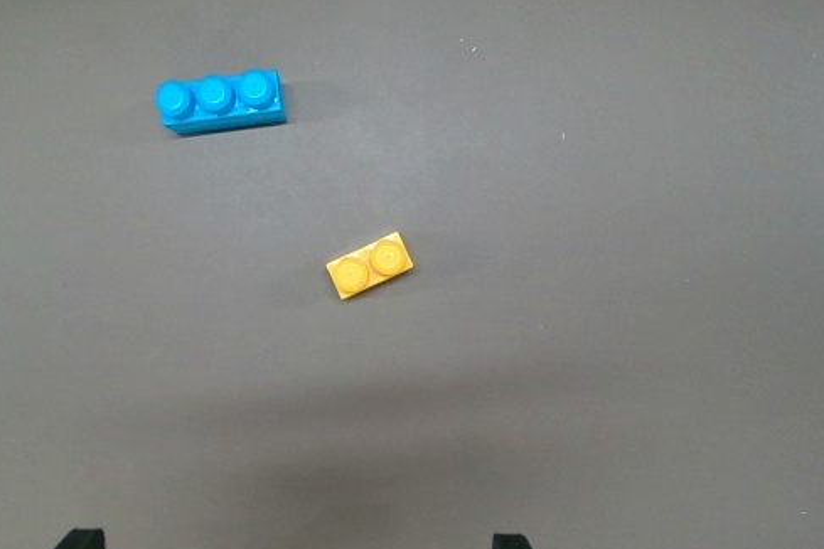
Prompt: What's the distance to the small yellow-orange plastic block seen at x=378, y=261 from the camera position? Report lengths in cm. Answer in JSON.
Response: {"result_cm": 50.4}

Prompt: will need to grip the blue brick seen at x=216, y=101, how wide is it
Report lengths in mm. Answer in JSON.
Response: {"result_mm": 43}

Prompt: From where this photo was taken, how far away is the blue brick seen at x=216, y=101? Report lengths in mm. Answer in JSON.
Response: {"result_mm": 494}

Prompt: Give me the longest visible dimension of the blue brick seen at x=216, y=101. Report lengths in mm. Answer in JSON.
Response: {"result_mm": 95}

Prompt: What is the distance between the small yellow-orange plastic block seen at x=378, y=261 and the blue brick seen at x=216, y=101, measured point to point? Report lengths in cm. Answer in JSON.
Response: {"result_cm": 17.3}

